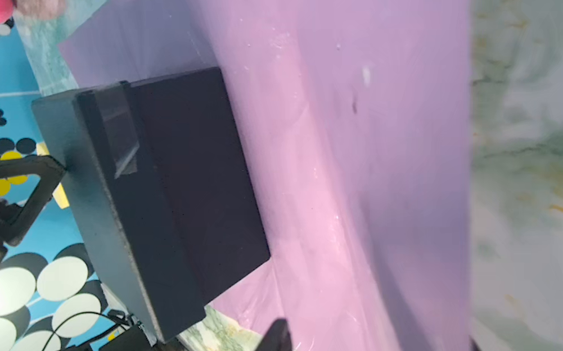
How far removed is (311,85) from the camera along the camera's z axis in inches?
6.58

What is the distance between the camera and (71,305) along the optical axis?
853mm

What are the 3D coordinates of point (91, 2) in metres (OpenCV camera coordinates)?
(-0.155, -0.139, 0.339)

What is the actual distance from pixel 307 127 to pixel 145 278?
11.1 cm

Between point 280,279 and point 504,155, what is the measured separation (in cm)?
17.1

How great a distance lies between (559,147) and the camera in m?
0.099

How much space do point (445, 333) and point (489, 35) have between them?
12.0 centimetres

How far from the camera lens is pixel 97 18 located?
13.47 inches

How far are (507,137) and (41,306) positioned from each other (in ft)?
2.941

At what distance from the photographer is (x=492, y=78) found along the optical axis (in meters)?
0.107

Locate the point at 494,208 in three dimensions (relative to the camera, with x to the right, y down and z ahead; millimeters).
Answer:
(75, 11, 123)

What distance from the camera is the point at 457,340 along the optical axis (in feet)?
0.519

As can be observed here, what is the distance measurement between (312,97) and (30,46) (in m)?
0.597

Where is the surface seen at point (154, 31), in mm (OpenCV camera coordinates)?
(-83, -93, 268)

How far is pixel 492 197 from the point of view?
0.401 ft

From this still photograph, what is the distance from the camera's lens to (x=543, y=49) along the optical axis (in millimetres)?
93

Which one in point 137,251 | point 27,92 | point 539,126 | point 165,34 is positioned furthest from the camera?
point 27,92

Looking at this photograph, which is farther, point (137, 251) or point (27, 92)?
point (27, 92)

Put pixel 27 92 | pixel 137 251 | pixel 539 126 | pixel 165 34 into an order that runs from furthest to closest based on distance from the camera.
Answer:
1. pixel 27 92
2. pixel 165 34
3. pixel 137 251
4. pixel 539 126

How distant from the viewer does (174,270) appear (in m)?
0.222

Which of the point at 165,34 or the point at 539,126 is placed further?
the point at 165,34

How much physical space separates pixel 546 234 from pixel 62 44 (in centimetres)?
49.8
